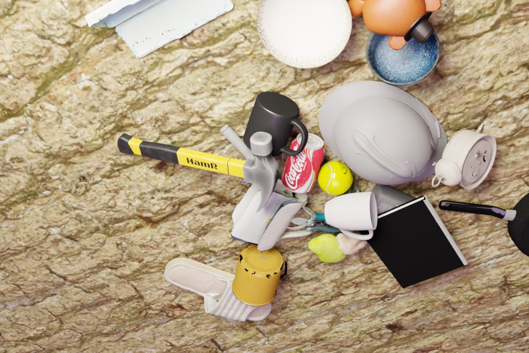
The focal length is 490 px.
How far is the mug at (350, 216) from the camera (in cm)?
94.1
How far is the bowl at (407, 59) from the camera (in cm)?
79.1
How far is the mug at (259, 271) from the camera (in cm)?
107.2
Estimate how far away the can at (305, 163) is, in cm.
92.0
